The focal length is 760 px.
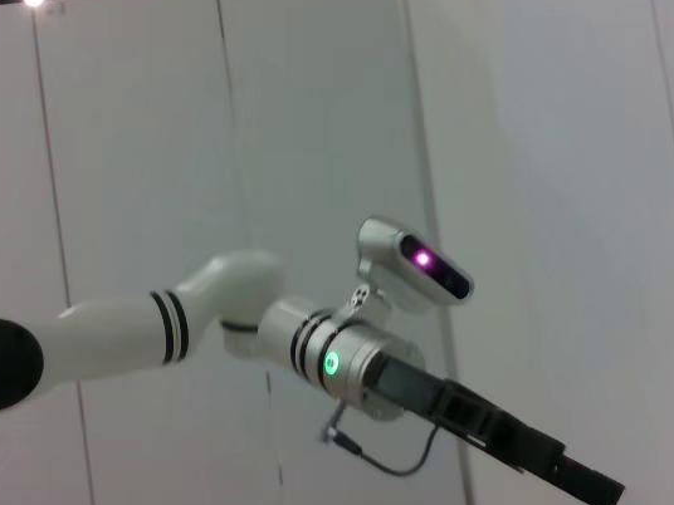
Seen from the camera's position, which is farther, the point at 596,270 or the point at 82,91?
the point at 82,91

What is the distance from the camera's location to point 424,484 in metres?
1.387

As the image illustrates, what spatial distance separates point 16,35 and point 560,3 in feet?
3.420

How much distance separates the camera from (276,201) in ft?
4.775

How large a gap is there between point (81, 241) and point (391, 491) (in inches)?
28.90

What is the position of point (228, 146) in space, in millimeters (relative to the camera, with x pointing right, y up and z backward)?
(-208, 203, -1467)

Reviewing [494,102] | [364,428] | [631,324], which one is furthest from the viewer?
[364,428]

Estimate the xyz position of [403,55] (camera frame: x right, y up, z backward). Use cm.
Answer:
(12.9, 38.5, -150.2)

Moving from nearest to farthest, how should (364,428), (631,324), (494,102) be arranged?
(631,324) → (494,102) → (364,428)

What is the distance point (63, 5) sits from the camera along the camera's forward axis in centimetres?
148.7

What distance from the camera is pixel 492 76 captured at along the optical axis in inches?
43.09

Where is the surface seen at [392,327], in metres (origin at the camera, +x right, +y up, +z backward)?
(0.105, -0.141, -1.421)

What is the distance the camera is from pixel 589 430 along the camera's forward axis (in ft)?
2.994

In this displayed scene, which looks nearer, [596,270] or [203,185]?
[596,270]

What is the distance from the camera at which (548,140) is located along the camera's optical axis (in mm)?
944

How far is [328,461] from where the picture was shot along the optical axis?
1.386 meters

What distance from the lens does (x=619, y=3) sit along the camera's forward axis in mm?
775

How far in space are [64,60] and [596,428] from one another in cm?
115.4

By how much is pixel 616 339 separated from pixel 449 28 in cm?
64.4

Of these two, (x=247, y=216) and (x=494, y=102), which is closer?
(x=494, y=102)

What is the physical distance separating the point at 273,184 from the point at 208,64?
0.870ft

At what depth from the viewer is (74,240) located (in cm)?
142.5

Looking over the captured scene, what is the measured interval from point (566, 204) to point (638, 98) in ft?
0.607
